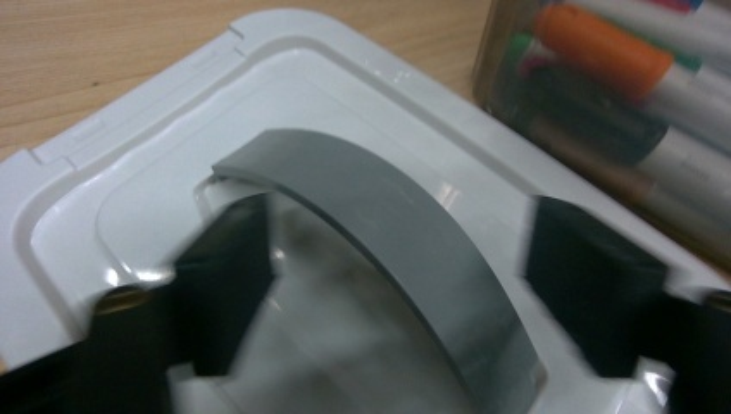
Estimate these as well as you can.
- Could you check which is nearer to the camera, point x=21, y=342 or point x=659, y=199?
- Point x=21, y=342.
- Of the two, point x=43, y=276 and point x=307, y=95, which one is farther back?
- Point x=307, y=95.
- What's the z-distance of point x=171, y=30 from the camera?
- 18.3 cm.
- Depth reading at point x=374, y=370?
- 11.4 cm.
